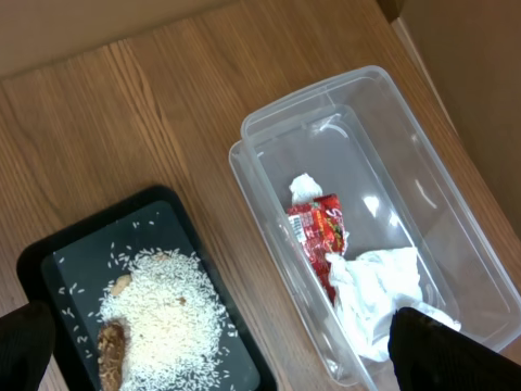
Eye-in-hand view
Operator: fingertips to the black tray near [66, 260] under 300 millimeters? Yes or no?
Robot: no
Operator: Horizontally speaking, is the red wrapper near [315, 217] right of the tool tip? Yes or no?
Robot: yes
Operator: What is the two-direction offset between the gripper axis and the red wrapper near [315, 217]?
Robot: 0.106 meters right; 0.130 meters down.
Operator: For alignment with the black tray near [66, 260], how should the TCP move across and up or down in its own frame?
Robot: 0.179 meters left; 0.169 meters down.
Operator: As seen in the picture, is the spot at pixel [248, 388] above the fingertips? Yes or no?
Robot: No.
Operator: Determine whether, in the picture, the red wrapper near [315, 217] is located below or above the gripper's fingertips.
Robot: Above.
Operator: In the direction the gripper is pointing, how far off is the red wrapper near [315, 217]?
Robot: Approx. 0.287 meters.
